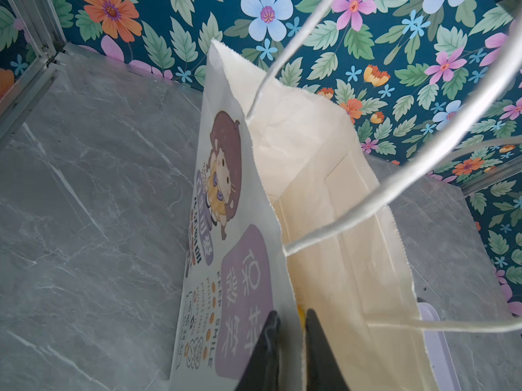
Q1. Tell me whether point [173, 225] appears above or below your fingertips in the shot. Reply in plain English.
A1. In the shot, point [173, 225] is above the fingertips.

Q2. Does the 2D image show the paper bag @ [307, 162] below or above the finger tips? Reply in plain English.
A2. The paper bag @ [307, 162] appears above the finger tips in the 2D image.

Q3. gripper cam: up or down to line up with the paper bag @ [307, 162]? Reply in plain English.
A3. Shift up, then it points at the paper bag @ [307, 162].

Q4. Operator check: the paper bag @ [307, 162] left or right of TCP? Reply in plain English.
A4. I'm going with right.

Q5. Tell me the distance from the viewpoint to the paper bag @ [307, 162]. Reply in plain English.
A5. 243 millimeters, roughly.

